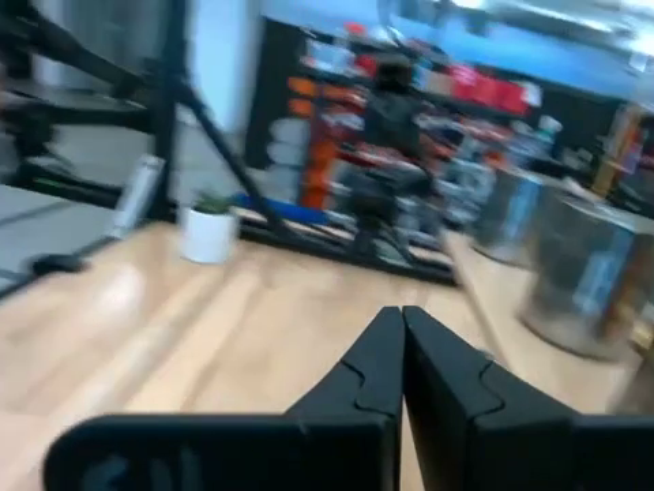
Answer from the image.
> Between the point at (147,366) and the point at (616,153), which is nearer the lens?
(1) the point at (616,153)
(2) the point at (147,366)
(2) the point at (147,366)
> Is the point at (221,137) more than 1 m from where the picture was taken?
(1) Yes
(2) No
(2) No
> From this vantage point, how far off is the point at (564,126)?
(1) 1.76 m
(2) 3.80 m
(2) 3.80 m
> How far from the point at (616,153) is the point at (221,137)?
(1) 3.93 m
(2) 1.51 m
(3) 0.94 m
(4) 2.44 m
(1) 3.93 m
